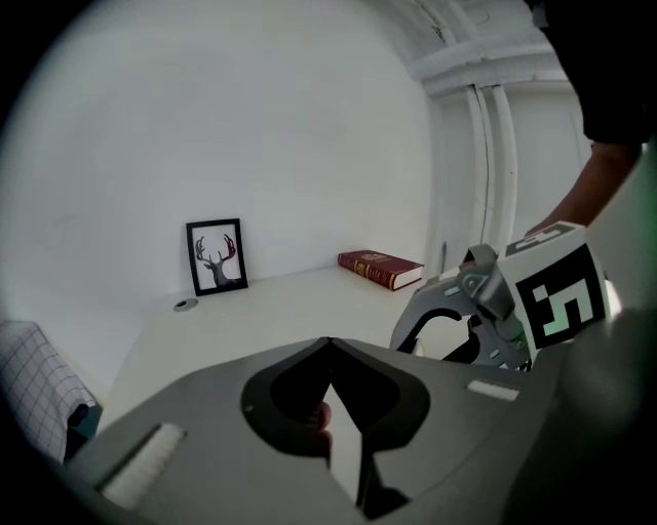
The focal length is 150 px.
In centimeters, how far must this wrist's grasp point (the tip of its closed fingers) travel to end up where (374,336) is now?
19.6

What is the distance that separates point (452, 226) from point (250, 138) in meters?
1.498

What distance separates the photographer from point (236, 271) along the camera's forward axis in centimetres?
42.8

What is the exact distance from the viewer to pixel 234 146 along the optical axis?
35.9cm

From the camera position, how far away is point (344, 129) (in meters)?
0.514

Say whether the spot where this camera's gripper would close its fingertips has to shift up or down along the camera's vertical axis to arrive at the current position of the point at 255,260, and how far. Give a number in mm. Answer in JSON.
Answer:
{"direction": "up", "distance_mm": 62}

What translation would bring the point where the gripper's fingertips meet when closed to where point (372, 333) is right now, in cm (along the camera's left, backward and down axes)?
(-7.4, -16.7, 8.1)

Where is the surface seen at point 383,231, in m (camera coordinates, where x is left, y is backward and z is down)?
(-0.277, -0.762, -0.166)

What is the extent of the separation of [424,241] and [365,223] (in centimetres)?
63.3

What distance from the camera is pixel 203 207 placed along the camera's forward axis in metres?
0.367

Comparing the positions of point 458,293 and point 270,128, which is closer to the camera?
point 458,293

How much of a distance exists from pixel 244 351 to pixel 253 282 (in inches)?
11.74

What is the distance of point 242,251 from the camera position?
0.436 m

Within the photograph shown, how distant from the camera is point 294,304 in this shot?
37.3 cm

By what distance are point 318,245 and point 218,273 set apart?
359mm

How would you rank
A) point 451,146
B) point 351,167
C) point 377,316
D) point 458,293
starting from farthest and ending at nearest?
1. point 451,146
2. point 351,167
3. point 377,316
4. point 458,293

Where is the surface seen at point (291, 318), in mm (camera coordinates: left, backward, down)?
(81, -315, 117)

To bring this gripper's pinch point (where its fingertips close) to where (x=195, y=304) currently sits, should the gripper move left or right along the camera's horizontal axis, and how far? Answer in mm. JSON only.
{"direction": "left", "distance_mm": 363}

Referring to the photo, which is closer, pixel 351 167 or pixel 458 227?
pixel 351 167

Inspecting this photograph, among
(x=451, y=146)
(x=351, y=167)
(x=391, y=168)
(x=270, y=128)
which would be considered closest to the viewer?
(x=270, y=128)

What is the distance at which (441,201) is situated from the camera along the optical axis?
1.069m

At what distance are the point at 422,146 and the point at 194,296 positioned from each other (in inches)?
54.87

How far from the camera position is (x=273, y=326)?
0.939 ft

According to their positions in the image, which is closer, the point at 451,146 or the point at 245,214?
the point at 245,214

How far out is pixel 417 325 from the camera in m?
0.142

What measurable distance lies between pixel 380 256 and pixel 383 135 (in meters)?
0.604

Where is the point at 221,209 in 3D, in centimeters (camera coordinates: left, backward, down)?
(32.1, -39.5, -16.1)
